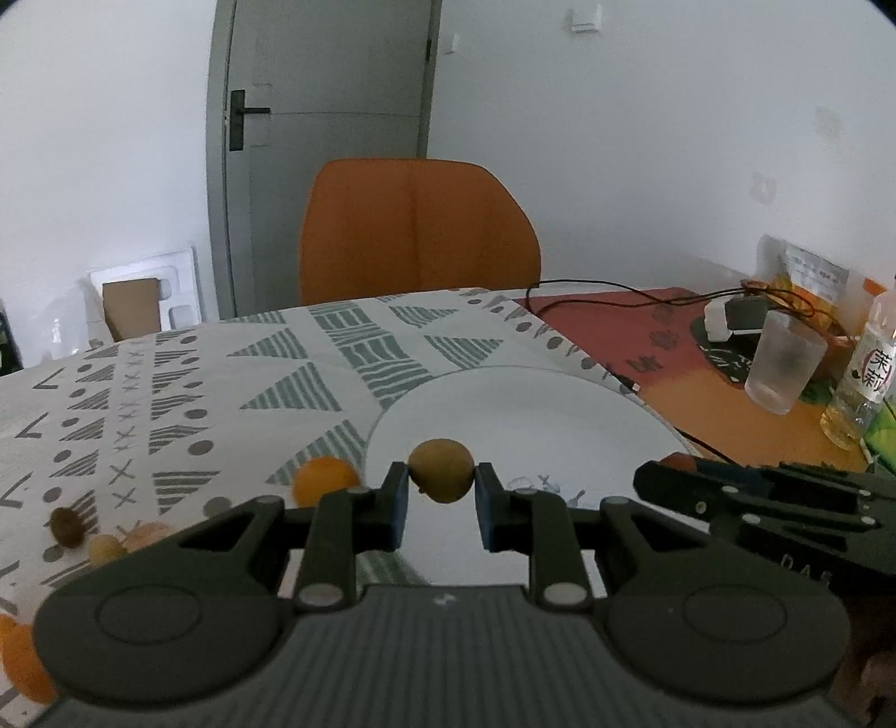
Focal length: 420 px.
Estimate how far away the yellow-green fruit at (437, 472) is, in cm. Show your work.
Actual span ≈ 2.1 cm
Edges: (419, 487), (467, 449)
Span in pixels = √((467 − 419)² + (487 − 449)²) = 61 px
Depth = focal length × actual span / span in pixels = 420 × 2.1 / 61 = 14.5 cm
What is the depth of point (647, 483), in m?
0.168
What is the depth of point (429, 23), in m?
1.279
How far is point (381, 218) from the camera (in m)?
0.707
